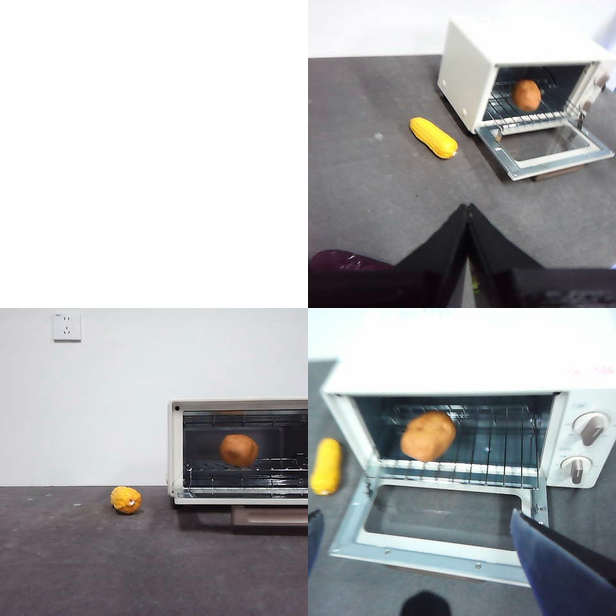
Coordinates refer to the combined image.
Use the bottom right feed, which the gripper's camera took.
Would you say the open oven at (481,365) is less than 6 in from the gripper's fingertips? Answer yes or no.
no
